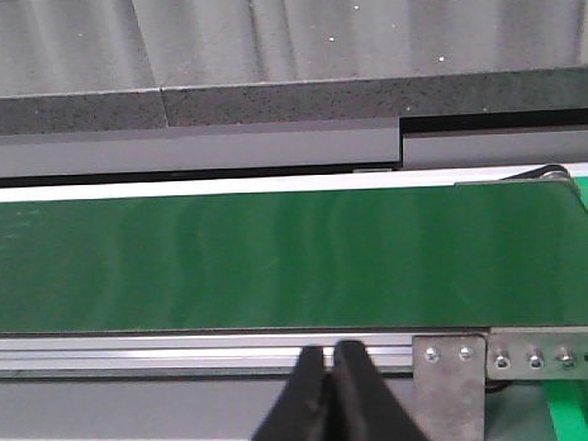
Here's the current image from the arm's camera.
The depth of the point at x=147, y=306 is 327 mm.
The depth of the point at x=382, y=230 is 370 mm.
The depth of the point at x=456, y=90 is 548 mm.
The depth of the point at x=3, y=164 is 649 mm.
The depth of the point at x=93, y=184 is 653 mm.
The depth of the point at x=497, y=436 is 315 mm.
